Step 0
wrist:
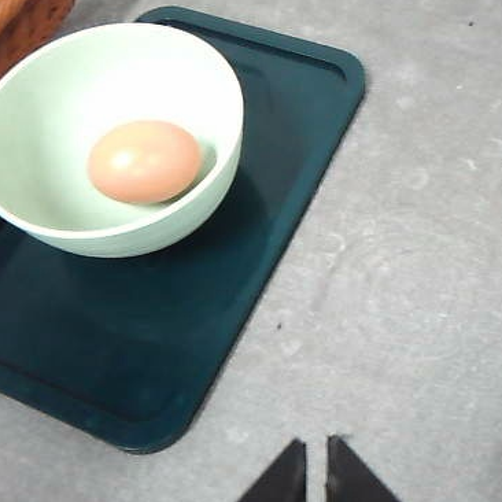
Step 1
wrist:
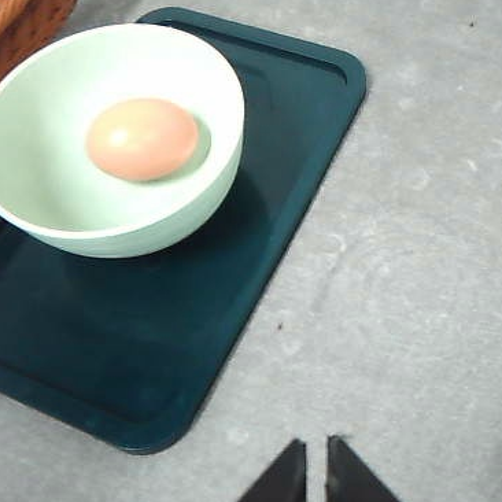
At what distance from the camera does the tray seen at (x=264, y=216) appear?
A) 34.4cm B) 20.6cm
A) 34.4cm

